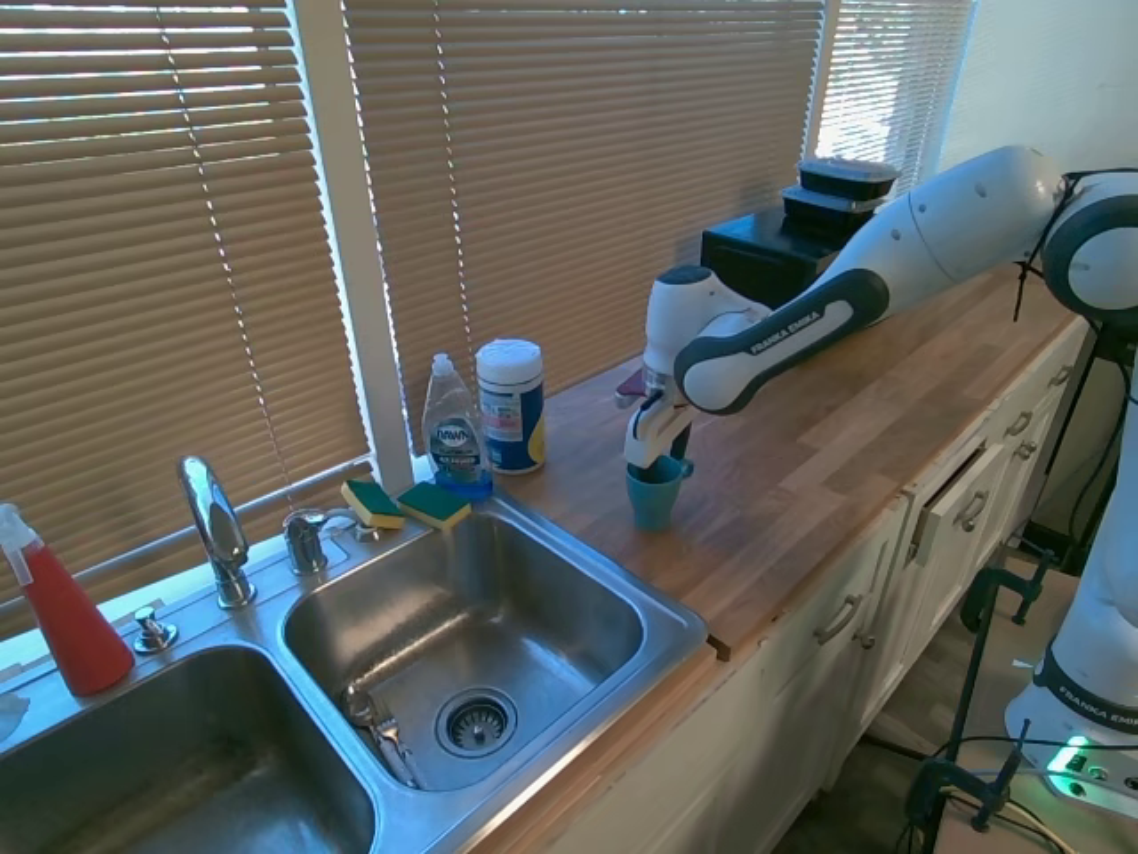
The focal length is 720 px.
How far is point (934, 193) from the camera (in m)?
0.694
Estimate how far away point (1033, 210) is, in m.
0.648
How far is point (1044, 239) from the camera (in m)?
0.681
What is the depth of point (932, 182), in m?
0.705
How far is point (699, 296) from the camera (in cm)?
88.8
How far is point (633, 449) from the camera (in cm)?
97.4
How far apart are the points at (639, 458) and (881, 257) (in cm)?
39.8
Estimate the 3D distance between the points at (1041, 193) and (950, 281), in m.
0.108
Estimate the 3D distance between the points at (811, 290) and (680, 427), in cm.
33.7
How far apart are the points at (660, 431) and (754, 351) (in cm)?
23.4
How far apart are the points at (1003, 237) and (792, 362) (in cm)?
22.4
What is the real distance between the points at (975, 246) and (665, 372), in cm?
38.7
